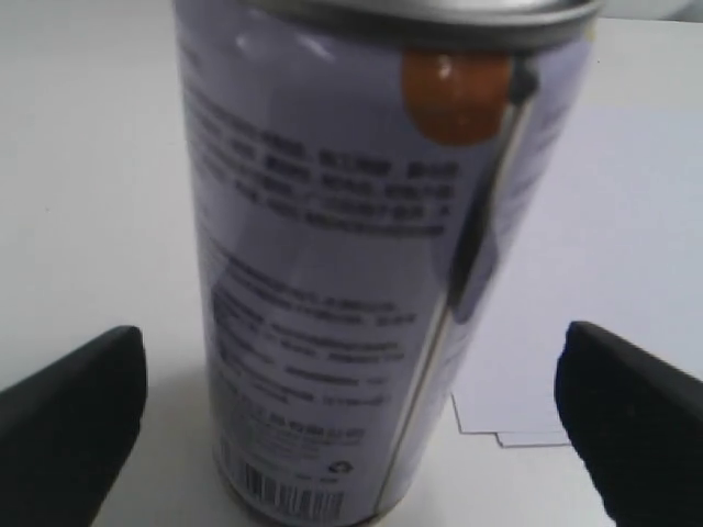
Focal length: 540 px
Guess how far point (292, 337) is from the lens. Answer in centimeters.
About 8.7 centimeters.
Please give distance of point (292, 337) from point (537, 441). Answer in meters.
About 0.116 meters.
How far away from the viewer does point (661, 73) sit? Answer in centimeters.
About 40.2 centimeters.
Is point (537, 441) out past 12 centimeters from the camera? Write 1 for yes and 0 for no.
1
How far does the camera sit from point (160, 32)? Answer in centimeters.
About 34.8 centimeters.
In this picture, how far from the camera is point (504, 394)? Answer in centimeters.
About 18.0 centimeters.
